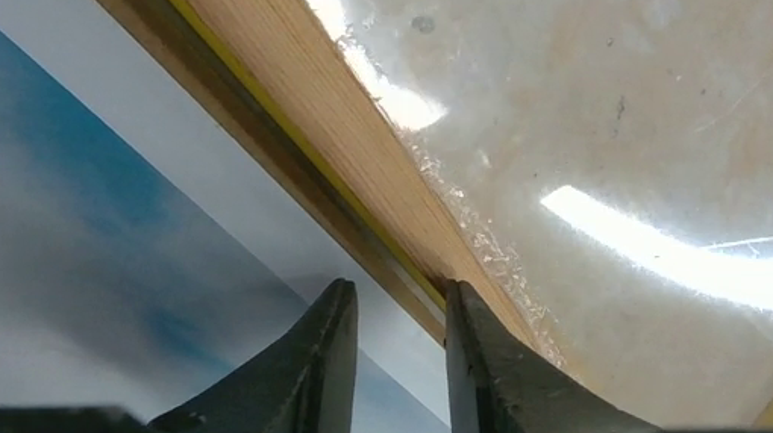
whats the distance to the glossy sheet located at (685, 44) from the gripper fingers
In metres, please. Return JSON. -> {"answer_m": 0.114}
